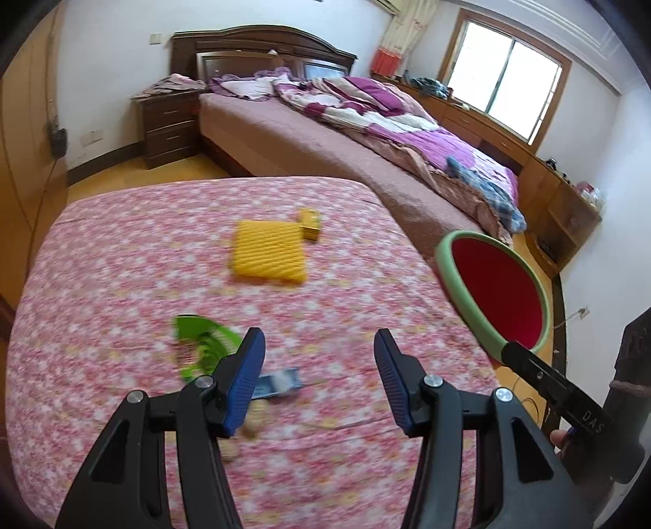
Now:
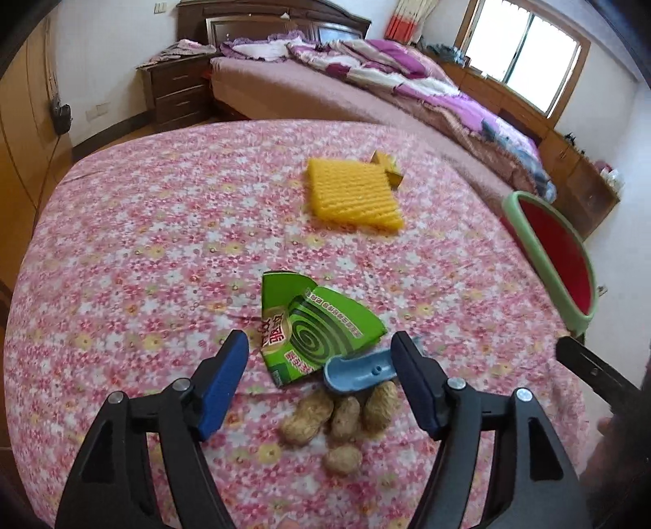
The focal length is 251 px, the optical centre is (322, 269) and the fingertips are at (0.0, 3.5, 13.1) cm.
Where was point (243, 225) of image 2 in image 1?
[182, 277]
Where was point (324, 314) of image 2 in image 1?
[221, 346]
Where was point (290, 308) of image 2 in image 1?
[199, 340]
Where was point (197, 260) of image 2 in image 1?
[148, 302]
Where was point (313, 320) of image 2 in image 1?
[214, 350]
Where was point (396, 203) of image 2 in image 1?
[306, 258]
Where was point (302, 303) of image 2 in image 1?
[209, 337]
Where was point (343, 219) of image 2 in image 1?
[254, 274]
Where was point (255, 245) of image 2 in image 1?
[188, 293]
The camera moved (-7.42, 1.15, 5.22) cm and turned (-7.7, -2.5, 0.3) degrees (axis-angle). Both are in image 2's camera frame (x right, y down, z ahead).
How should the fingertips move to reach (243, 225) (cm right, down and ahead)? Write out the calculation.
In image 1: (182, 277)
Lens distortion: too large to triangulate
Depth ≈ 18.3 cm
Right of the camera ≈ -6.0 cm
Down from the camera ≈ -3.4 cm
Offset = (right, down, depth) - fingertips = (-6.0, -3.4, 18.3) - (0.0, 3.5, 13.1) = (-6.0, -6.9, 5.2) cm
If I closed now, would that point be between the fingertips? no
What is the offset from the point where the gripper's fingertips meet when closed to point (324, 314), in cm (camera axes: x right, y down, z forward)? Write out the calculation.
In image 1: (221, 346)
Lens distortion: too large to triangulate
Depth ≈ 14.1 cm
Right of the camera = (x - centre x) * depth / focal length = (324 - 322) * 14.1 / 251 = 0.1 cm
Down from the camera = (y - centre y) * depth / focal length = (314 - 269) * 14.1 / 251 = 2.5 cm
Offset = (right, down, depth) - fingertips = (0.1, 2.5, 14.1) - (0.0, 3.5, 13.1) = (0.1, -1.0, 1.0) cm
If I closed now, would that point be between the fingertips? maybe
